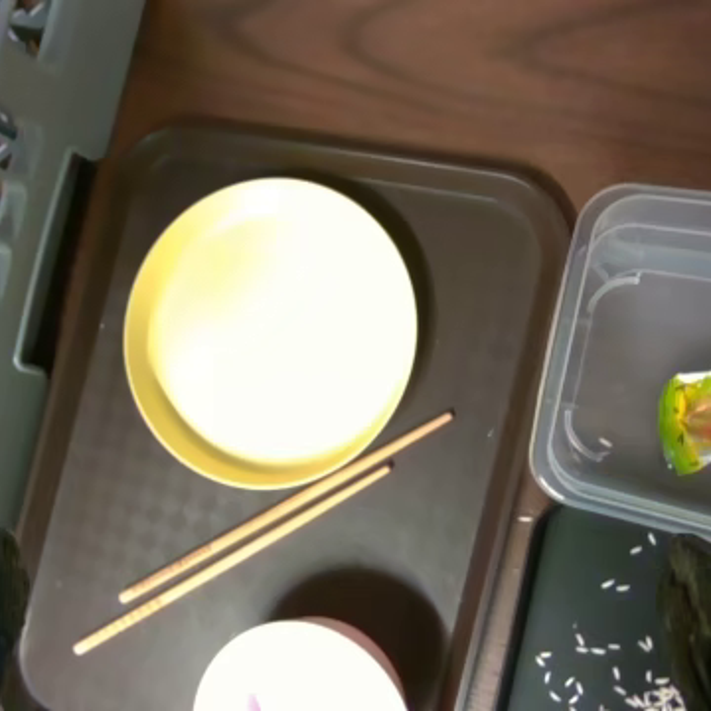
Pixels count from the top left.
Please check if the yellow plate's width goes beyond 0.4 metres. True or false? false
How much distance separates the camera from the yellow plate in m? 0.40
